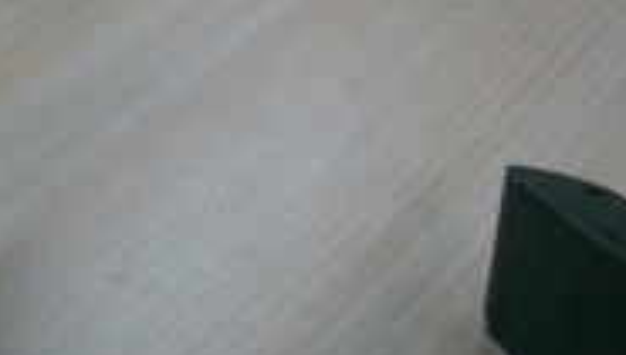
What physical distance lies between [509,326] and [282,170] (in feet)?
0.134

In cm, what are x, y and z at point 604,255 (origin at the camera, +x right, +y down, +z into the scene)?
(2.8, 0.8, 8.0)

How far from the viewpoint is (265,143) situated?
125 mm

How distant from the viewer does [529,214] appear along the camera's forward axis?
3.55 inches

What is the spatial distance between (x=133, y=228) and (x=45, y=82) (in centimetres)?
3.2

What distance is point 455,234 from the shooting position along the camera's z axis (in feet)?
0.404

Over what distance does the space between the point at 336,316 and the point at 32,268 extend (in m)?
0.046

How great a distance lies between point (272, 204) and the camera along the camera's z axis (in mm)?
119

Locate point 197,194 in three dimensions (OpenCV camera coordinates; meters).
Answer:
(-0.019, 0.003, 0.118)

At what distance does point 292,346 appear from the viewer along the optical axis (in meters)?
0.109

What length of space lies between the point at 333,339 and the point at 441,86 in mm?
52

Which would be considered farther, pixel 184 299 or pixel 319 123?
pixel 319 123

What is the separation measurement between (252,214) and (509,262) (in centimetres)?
4.0

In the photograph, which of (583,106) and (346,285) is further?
(583,106)

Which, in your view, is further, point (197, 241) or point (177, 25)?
point (177, 25)

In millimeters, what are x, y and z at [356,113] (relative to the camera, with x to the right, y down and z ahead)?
(7, -11, 132)

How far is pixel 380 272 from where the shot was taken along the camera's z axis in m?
0.117

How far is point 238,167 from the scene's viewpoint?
12.2 cm

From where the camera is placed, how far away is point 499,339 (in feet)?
0.374

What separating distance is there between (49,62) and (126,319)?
50 millimetres

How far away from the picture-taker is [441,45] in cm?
14.3
